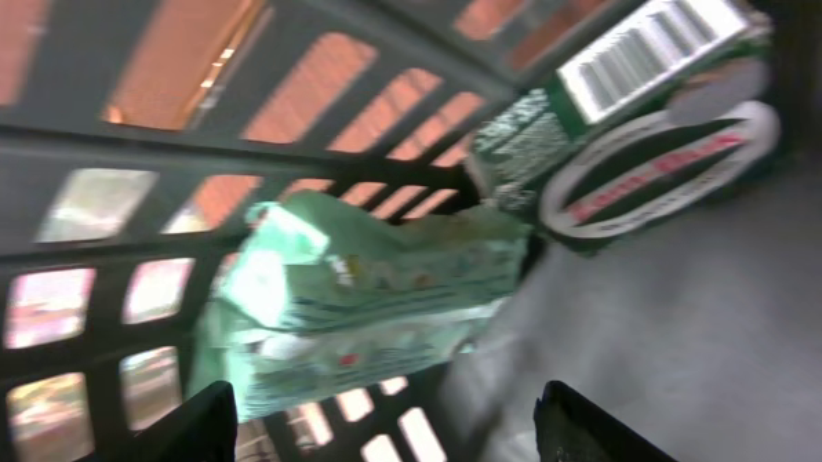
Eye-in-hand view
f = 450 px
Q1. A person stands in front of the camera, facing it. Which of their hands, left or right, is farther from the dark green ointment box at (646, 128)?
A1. right

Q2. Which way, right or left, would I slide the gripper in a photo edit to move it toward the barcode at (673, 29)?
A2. right

